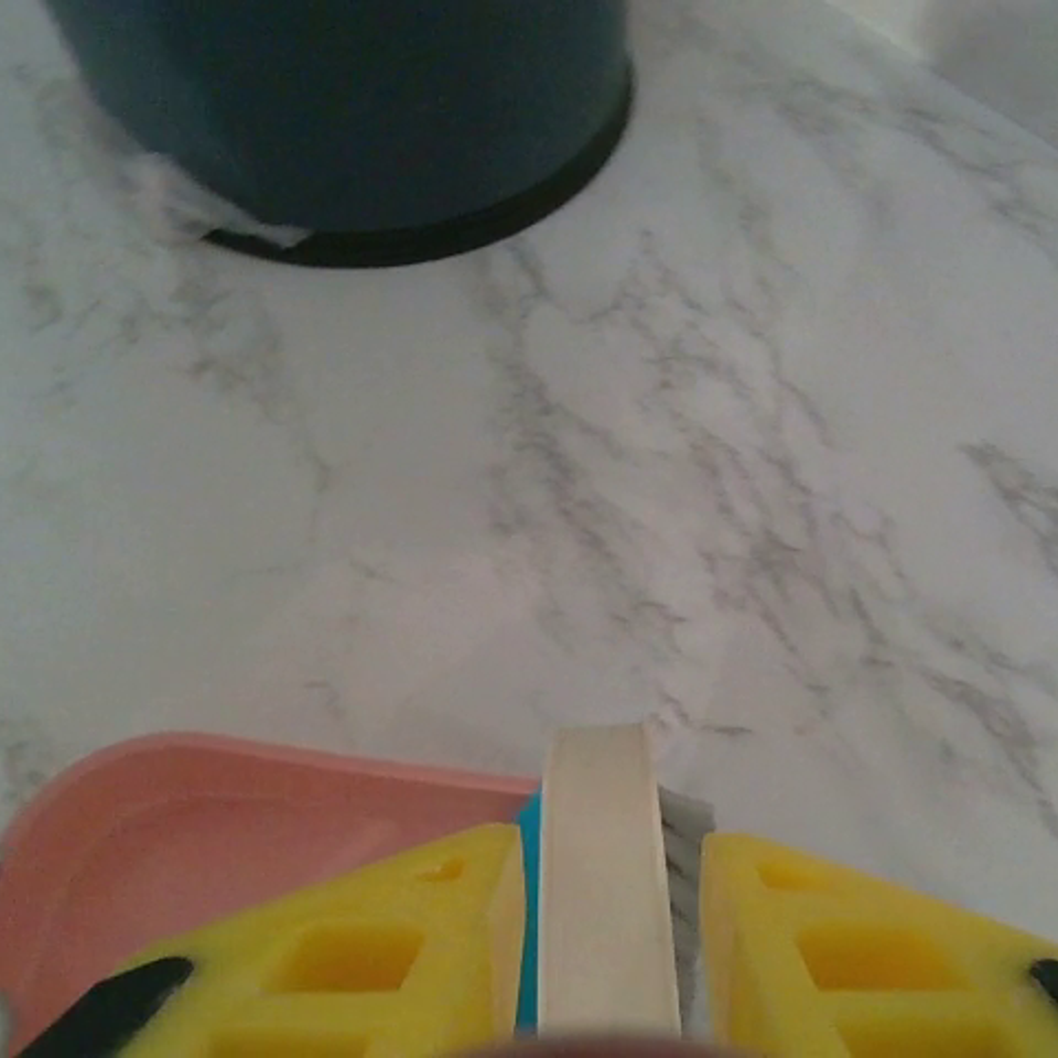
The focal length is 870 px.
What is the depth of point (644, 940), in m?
0.08
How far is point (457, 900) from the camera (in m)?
0.07
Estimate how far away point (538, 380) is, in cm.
31.6
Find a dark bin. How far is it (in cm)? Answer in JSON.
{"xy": [347, 111], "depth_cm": 28.2}
